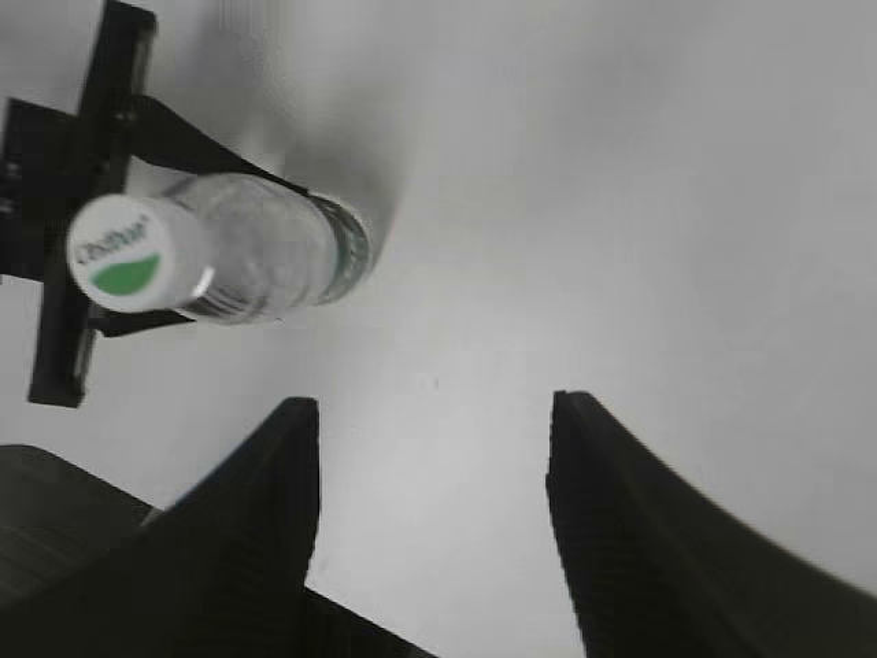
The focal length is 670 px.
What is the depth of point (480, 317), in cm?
34.3
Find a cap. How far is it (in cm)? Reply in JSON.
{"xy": [139, 252], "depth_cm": 17.9}
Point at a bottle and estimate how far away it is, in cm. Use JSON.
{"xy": [226, 250], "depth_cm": 20.4}
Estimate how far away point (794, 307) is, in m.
0.32
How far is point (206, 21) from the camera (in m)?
0.35
